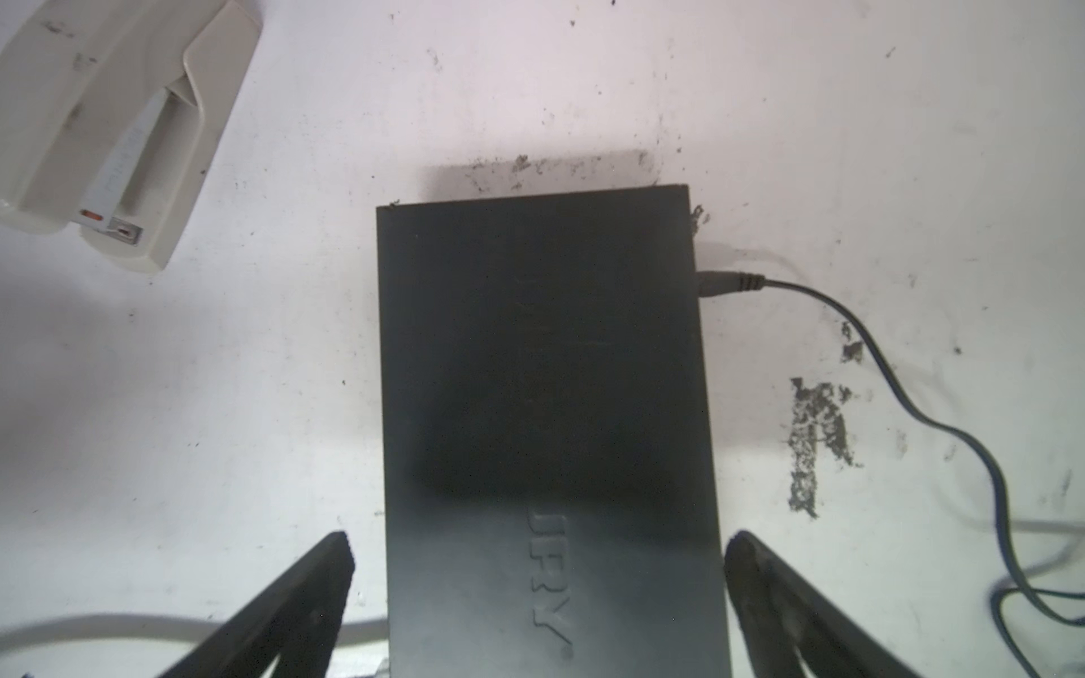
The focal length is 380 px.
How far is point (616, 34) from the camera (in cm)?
15.4
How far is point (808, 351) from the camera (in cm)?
14.3
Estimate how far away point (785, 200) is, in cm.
14.8
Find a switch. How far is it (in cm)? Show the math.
Pixel: (541, 364)
Opposite edges: (383, 446), (710, 430)
Span in the image = √((710 − 383)² + (446 − 430)²) = 327 px
Real span ≈ 10.2 cm
Distance from the camera = focal length × real span ÷ span in the image = 380 × 10.2 ÷ 327 = 11.9 cm
